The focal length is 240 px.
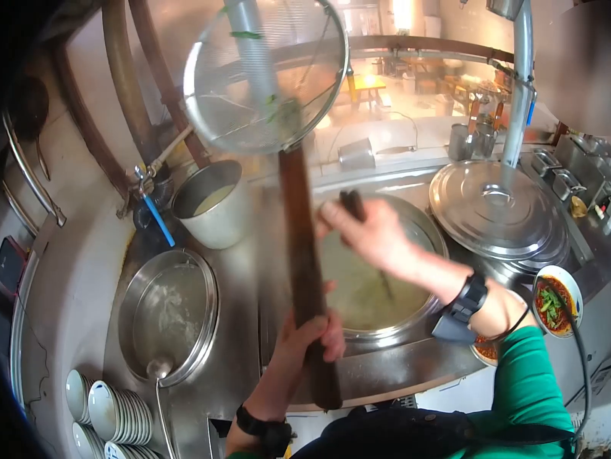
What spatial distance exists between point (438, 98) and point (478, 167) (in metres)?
2.403

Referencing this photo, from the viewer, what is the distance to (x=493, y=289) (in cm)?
20.5

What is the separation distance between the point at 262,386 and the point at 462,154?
110.2 centimetres

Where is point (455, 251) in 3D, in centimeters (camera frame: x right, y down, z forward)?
(49.0, 7.0, 66.0)

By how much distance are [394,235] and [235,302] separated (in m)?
0.697

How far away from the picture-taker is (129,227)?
1006 millimetres

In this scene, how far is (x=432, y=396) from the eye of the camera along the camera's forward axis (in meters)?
0.977

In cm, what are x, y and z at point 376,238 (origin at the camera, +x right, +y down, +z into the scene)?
(7.2, 0.9, 23.3)

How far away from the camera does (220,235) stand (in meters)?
0.716

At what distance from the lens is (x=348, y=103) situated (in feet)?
10.101

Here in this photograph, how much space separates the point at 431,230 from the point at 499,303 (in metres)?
0.560

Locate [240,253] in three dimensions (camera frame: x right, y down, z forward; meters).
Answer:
(-0.217, 0.076, 0.754)

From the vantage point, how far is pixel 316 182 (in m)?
0.964

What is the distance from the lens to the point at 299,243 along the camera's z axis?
26.7 centimetres

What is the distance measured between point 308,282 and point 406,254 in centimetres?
11.1

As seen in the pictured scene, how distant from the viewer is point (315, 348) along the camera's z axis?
0.773ft

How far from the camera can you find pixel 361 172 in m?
0.920

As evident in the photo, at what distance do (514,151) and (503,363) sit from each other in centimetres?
102.2
